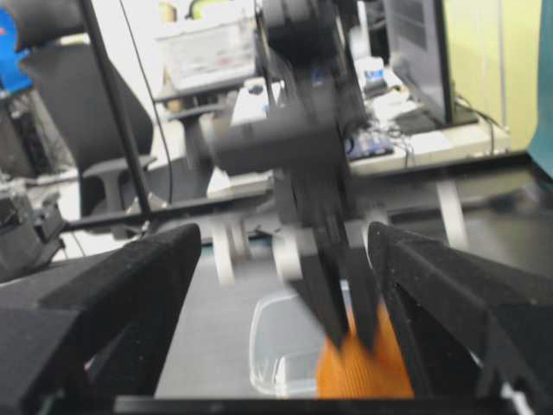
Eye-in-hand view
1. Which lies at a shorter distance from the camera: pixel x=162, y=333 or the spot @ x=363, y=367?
Pixel x=162, y=333.
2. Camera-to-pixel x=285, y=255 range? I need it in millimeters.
304 millimetres.
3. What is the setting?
It is an indoor workspace with a grey table, desks and office chairs.
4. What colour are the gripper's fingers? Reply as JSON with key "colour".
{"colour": "black"}
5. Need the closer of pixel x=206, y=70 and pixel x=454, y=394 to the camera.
Pixel x=454, y=394.
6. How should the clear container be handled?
Grip its rim gently
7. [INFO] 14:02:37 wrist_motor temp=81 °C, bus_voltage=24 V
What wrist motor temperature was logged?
The wrist motor temperature was logged as 81 °C.
